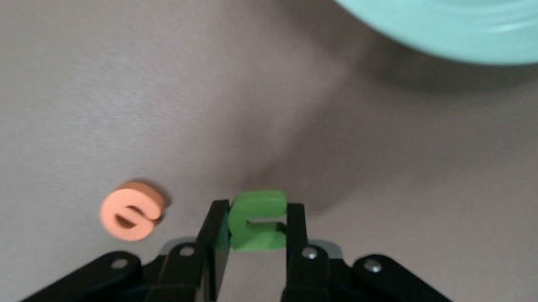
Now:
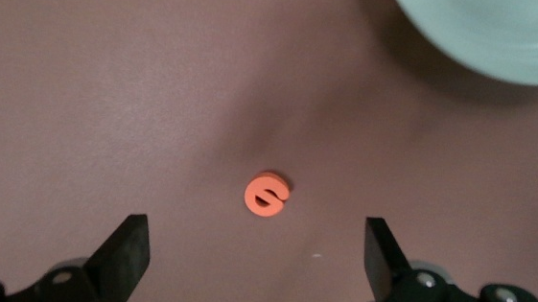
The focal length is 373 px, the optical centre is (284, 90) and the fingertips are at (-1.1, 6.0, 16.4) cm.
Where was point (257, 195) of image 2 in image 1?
[117, 214]
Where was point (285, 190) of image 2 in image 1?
[155, 206]
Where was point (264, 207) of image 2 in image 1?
[127, 229]
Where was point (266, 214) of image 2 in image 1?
[131, 238]
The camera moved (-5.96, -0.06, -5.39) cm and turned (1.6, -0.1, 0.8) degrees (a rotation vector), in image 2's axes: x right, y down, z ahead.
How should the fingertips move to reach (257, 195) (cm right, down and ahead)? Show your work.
In image 1: (117, 214)
Lens distortion: small
With the camera's turn undone = (117, 214) rotated by (-1.6, 0.1, -0.8) degrees = (118, 228)
Parallax in x = 118 − 257 = -139 px
Pixels from centre = 118 − 284 = -166 px
Depth = (focal length × move right − pixels from centre × move ahead) / parallax = (373 × (-5.96) − (-166) × (-5.39)) / (-139) = (-2223.08 − 894.74) / (-139) = -3117.82 / (-139) = 22.4 cm
Right of the camera = (x − centre x) × depth / focal length = (257 − 284) × 22.4 / 373 = -1.6 cm
Down from the camera = (y − centre y) × depth / focal length = (195 − 90) × 22.4 / 373 = 6.3 cm
From the fingertips = (right, down, depth) − fingertips = (-1.6, 6.3, 22.4) − (-1.1, 6.0, 16.4) = (-0.5, 0.3, 6.0) cm
Between the fingers? no
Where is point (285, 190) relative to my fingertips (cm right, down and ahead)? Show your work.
In image 1: (155, 206)
Lens distortion: small
With the camera's turn undone = (155, 206) rotated by (-1.6, 0.1, -0.8) degrees = (156, 219)
Parallax in x = 156 − 285 = -129 px
Pixels from centre = 156 − 284 = -128 px
Depth = (focal length × move right − pixels from centre × move ahead) / parallax = (373 × (-5.96) − (-128) × (-5.39)) / (-129) = (-2223.08 − 689.92) / (-129) = -2913 / (-129) = 22.6 cm
Right of the camera = (x − centre x) × depth / focal length = (285 − 284) × 22.6 / 373 = 0.1 cm
Down from the camera = (y − centre y) × depth / focal length = (190 − 90) × 22.6 / 373 = 6.1 cm
From the fingertips = (right, down, depth) − fingertips = (0.1, 6.1, 22.6) − (-1.1, 6.0, 16.4) = (1.2, 0.1, 6.2) cm
Between the fingers? no
